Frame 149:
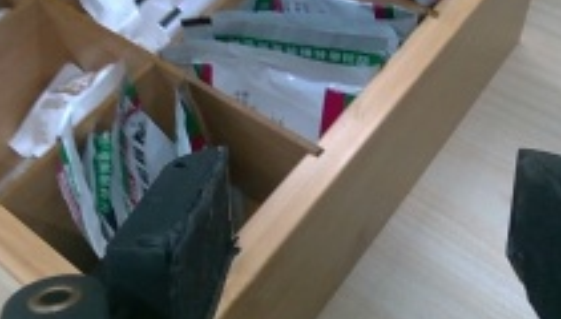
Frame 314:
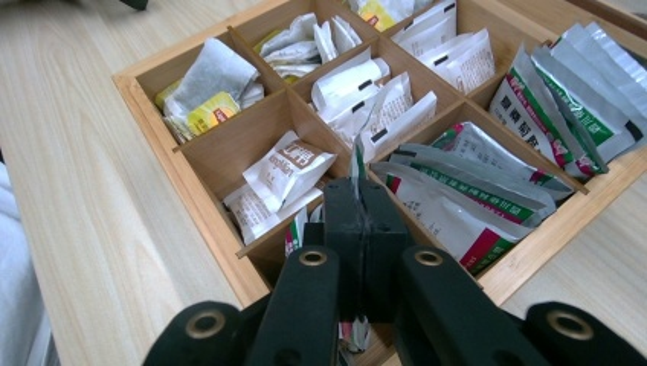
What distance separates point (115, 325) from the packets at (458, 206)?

0.213 meters

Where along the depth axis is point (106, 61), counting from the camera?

0.322 meters

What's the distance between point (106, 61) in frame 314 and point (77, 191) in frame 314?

0.145 meters

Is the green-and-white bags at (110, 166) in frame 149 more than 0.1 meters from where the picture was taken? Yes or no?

yes

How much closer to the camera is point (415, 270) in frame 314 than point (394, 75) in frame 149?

0.118 meters

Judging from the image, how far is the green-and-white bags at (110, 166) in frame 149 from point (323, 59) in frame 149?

0.080 meters

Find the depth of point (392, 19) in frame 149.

0.195 meters

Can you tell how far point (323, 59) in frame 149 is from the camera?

0.203 meters

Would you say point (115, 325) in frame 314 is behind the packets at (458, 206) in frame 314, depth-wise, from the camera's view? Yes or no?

yes

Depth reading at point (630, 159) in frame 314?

0.153 meters

